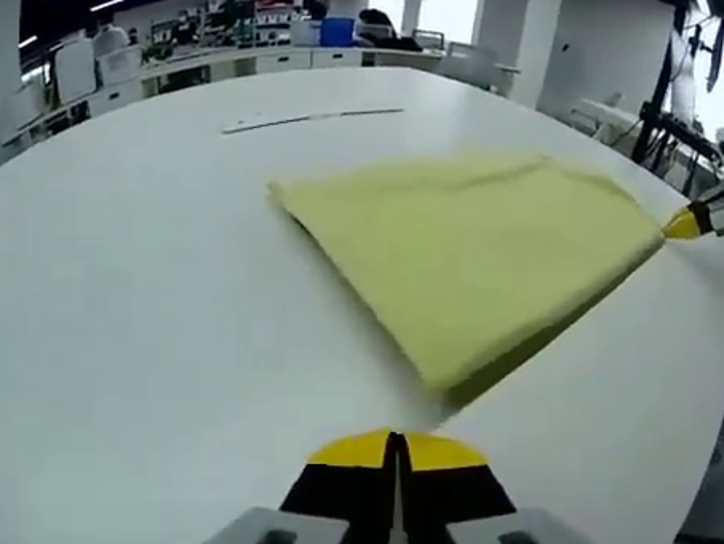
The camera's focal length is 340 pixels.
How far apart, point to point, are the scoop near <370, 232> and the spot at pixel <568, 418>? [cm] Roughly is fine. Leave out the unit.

Not in the image

How much distance separates the camera from the yellow cloth near <481, 256>? [cm] Roughly is fine. Leave out the unit.

22

Locate a white table and estimate the distance from the camera (cm).

<107, 330>, 15 cm

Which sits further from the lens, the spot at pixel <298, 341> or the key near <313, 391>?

No key visible

